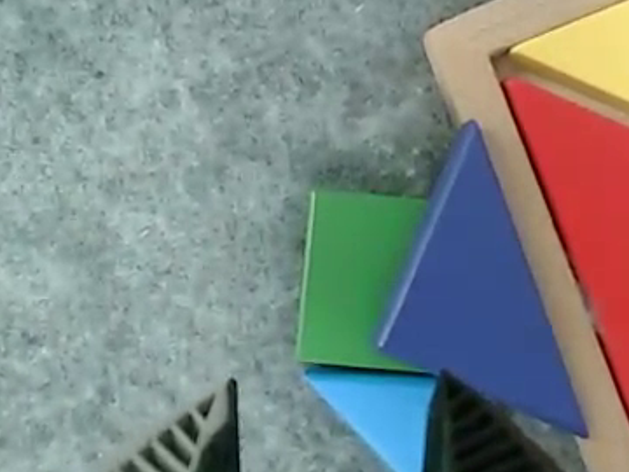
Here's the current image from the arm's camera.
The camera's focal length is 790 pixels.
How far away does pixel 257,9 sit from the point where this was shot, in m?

0.178 m

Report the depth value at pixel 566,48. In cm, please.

15.7 cm

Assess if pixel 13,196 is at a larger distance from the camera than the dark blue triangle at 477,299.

Yes

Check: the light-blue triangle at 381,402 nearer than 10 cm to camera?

No

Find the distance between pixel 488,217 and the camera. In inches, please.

6.0 in

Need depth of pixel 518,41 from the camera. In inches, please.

6.3 in

